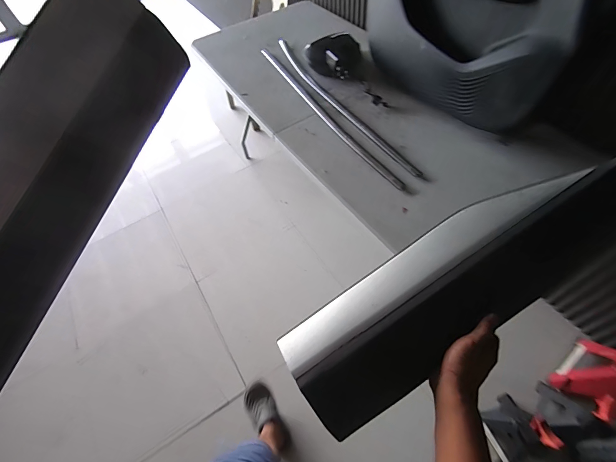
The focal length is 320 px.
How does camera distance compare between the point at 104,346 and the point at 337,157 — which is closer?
the point at 337,157

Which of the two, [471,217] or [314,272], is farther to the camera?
[314,272]

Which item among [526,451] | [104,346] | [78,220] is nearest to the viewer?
[78,220]

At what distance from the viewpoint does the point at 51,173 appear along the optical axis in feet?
1.205

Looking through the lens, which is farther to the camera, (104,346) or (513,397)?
(104,346)

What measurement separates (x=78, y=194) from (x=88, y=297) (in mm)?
1535

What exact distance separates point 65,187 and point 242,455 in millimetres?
651

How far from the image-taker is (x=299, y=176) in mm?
1813

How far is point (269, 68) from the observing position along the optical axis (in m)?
1.409

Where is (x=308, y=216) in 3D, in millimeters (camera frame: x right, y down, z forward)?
(3, -76, 1673)

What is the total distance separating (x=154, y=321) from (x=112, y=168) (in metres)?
1.552

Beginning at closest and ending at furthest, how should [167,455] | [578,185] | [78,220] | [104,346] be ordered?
[78,220] → [578,185] → [167,455] → [104,346]

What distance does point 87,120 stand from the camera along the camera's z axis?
384 mm

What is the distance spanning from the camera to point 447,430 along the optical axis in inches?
15.48

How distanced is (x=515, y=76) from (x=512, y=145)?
0.211 metres

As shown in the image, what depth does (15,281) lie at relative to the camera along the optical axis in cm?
37.0

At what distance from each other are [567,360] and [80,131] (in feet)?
5.615

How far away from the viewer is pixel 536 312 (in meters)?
1.297

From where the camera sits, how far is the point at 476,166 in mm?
936

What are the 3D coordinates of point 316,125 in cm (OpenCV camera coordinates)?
(3.3, -39.2, 116.8)

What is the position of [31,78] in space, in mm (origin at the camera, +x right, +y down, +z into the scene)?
(-304, -168, 346)

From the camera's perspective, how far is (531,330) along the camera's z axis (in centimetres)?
128.8

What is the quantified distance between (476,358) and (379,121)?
3.060 ft
